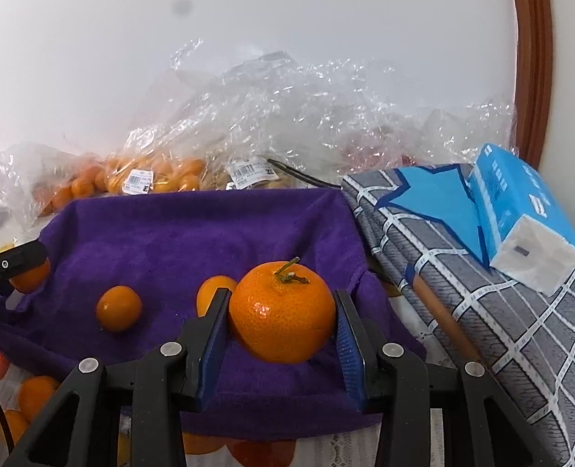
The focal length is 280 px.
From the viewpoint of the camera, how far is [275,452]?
0.389 feet

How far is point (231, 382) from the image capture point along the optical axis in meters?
0.151

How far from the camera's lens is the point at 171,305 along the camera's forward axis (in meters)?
0.199

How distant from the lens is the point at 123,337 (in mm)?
171

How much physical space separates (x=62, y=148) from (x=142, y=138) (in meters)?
0.228

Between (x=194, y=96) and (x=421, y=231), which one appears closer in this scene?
(x=421, y=231)

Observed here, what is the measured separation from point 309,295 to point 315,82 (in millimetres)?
331

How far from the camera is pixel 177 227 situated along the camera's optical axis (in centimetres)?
28.4

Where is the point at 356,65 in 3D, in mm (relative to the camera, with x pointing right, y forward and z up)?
(102, 350, 244)

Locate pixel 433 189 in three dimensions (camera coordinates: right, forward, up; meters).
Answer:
(0.147, 0.255, 0.043)

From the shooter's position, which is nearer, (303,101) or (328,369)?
(328,369)

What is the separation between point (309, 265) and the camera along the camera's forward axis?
0.746ft

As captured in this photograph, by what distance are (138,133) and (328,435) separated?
1.480ft

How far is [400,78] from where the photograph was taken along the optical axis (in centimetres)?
35.9

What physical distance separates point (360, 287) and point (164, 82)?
40.4 centimetres

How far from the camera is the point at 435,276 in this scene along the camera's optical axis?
0.161 metres

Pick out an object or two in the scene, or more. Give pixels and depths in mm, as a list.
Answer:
- small orange kumquats (119, 307): 168 mm
- stemmed mandarin (282, 310): 94 mm
- purple towel-lined tray (167, 233): 278 mm

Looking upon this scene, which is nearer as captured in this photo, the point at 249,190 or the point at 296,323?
the point at 296,323
